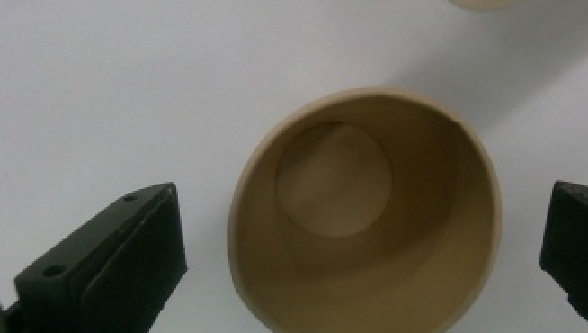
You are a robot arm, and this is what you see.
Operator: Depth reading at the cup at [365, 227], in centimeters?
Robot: Somewhere near 17.8cm.
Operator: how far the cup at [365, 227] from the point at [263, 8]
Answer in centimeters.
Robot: Just about 10.7cm.
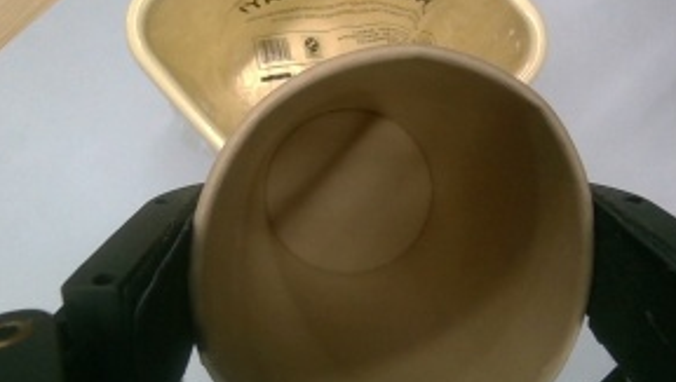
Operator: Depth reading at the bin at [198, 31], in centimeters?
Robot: Somewhere near 29.9cm.
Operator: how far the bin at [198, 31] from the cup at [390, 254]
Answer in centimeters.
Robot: Just about 20.6cm.
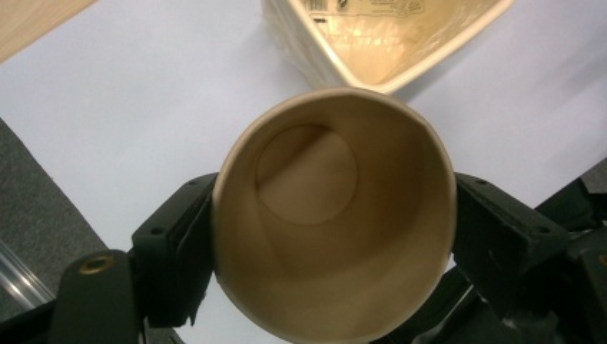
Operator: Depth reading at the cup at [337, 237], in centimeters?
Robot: Somewhere near 13.2cm.
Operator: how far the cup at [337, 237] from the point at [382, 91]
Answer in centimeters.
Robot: Just about 13.6cm.
